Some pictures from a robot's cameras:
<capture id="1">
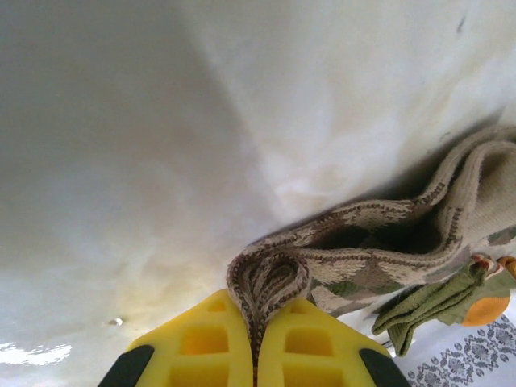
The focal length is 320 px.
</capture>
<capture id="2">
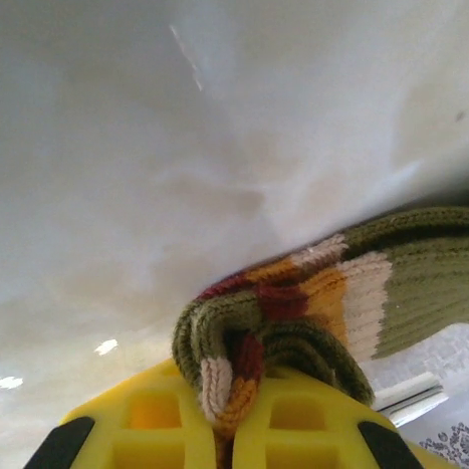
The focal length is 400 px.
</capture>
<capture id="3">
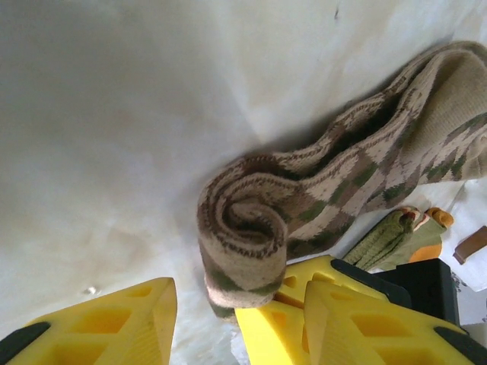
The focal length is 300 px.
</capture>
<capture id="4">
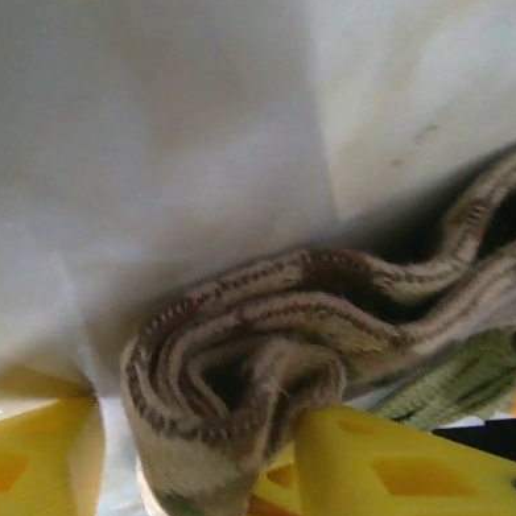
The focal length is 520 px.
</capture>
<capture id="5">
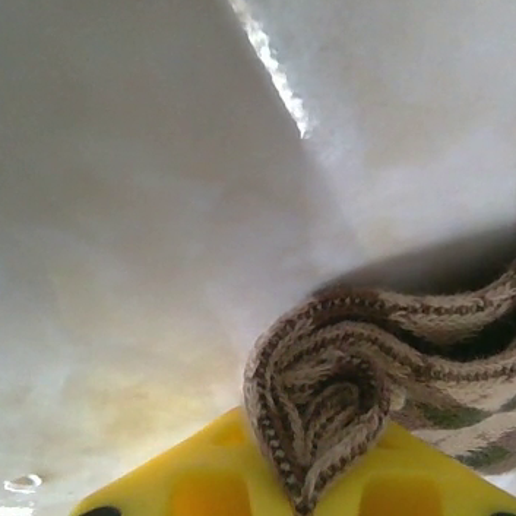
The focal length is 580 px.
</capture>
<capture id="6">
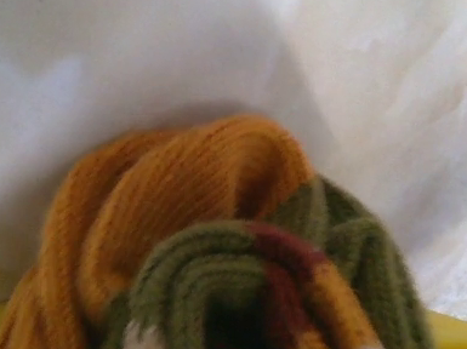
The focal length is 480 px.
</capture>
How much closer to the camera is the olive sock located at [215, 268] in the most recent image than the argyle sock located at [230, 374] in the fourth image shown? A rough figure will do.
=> 0.02m
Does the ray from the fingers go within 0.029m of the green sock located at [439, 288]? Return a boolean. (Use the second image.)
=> False
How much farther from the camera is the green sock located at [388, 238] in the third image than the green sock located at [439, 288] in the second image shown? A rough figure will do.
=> 0.13m
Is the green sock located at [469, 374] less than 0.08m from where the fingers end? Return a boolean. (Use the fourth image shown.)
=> False
